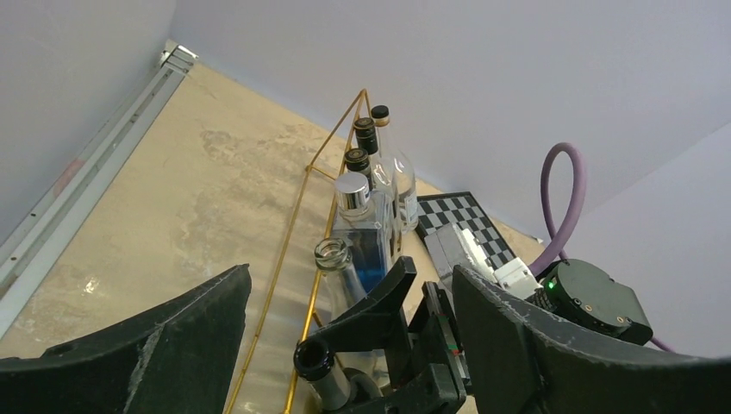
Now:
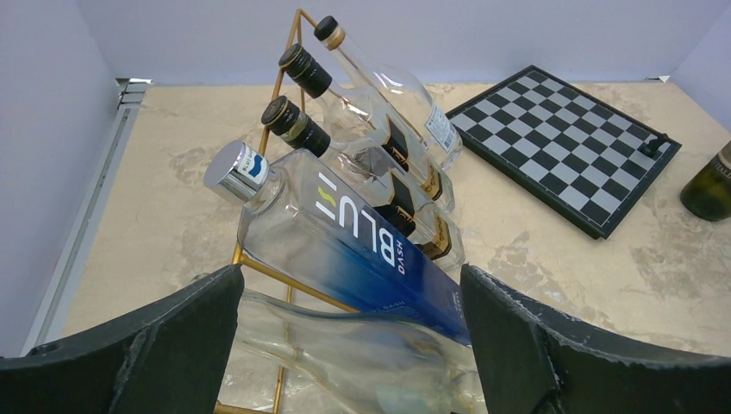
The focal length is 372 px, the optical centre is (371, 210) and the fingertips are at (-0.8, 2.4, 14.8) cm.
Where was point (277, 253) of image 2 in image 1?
[354, 243]
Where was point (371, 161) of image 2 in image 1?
[388, 211]
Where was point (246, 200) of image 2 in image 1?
[350, 207]
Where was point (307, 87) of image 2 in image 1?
[362, 146]
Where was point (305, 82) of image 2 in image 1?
[363, 143]
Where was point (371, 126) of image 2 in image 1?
[388, 188]
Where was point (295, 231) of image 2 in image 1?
[368, 236]
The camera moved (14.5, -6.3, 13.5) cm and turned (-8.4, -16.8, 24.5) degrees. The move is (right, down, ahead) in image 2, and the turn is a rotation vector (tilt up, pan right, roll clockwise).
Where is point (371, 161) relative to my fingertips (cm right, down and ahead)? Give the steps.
In image 1: (388, 211)
Lens distortion: small
Without the rotation = (388, 211) rotated by (8.4, 16.8, -24.5) degrees = (486, 124)
Shift in x = 486 - 371 = 115 px
Pixels from centre = 486 - 371 = 115 px
Depth = (focal length * move right - pixels from centre * move ahead) / shift = (372 * 14.5 - 115 * 13.5) / 115 = (5394 - 1552.5) / 115 = 3841.5 / 115 = 33.4 cm
Right of the camera = (x - centre x) * depth / focal length = (371 - 371) * 33.4 / 372 = 0.0 cm
Down from the camera = (y - centre y) * depth / focal length = (161 - 210) * 33.4 / 372 = -4.4 cm
Offset = (right, down, depth) - fingertips = (0.0, -4.4, 33.4) - (-0.8, 2.4, 14.8) = (0.8, -6.8, 18.6) cm
Between the fingers? no
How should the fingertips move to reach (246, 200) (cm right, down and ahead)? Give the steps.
In image 1: (350, 207)
Lens distortion: small
Without the rotation = (350, 207) rotated by (8.4, 16.8, -24.5) degrees = (447, 138)
Shift in x = 447 - 246 = 201 px
Pixels from centre = 447 - 371 = 76 px
Depth = (focal length * move right - pixels from centre * move ahead) / shift = (372 * 14.5 - 76 * 13.5) / 201 = (5394 - 1026) / 201 = 4368 / 201 = 21.7 cm
Right of the camera = (x - centre x) * depth / focal length = (246 - 371) * 21.7 / 372 = -7.3 cm
Down from the camera = (y - centre y) * depth / focal length = (200 - 210) * 21.7 / 372 = -0.6 cm
Offset = (right, down, depth) - fingertips = (-7.3, -0.6, 21.7) - (-0.8, 2.4, 14.8) = (-6.5, -3.0, 6.9) cm
Between the fingers? no
